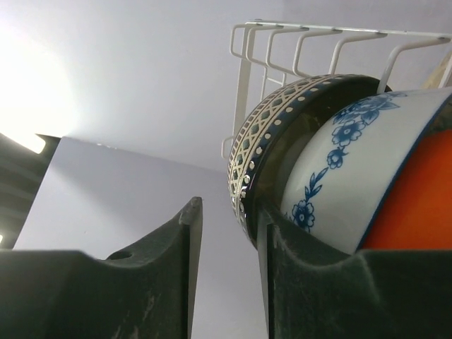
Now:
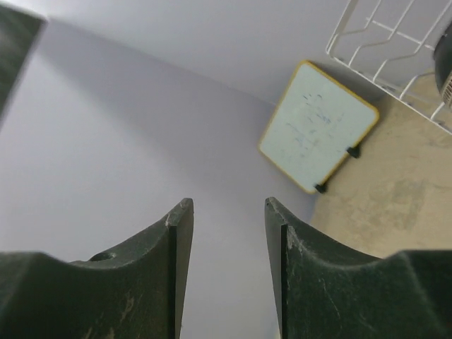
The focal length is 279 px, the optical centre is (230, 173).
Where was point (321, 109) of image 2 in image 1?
hidden
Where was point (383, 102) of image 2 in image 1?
hidden
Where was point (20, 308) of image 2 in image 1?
on the gripper
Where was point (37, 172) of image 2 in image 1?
hidden
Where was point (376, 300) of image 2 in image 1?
on the gripper
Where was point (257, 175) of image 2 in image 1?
[250, 258]
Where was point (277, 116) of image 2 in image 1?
hidden
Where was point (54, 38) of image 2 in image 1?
[64, 149]
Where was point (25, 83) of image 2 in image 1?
[39, 191]
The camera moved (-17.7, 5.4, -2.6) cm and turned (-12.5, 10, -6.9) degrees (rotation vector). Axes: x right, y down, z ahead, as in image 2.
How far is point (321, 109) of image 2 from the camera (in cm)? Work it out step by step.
Same point in image 1: hidden, so can't triangulate
Estimated depth: about 63.6 cm
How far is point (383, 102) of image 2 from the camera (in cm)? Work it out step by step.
Same point in image 1: hidden, so can't triangulate
Estimated depth: about 59.4 cm
